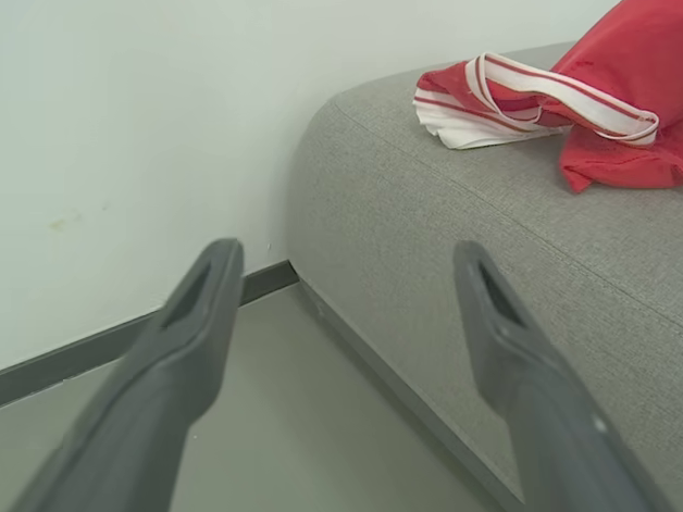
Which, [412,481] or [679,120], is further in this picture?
[412,481]

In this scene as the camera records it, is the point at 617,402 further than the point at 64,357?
No

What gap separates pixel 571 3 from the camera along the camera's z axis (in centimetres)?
81.7

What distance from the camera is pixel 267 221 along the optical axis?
2.340 feet

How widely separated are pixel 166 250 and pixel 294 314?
199mm

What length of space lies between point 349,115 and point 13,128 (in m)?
0.313

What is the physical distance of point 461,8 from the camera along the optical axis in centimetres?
69.7

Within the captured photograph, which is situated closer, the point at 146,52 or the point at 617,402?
the point at 617,402

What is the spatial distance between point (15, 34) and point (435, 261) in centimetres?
39.5

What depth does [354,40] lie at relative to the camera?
0.623 meters

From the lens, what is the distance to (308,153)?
59.0 cm

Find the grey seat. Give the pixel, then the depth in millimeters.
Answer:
[623, 281], 377 millimeters

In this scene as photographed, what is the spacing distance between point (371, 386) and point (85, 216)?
0.383 metres

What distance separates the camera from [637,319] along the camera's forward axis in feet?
1.189

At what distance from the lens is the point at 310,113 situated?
649 millimetres

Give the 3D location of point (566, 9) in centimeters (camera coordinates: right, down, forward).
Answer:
(35.4, -39.0, 81.7)

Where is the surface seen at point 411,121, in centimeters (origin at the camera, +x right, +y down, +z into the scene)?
(6.9, -13.3, 51.9)

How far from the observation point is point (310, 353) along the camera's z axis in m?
0.699
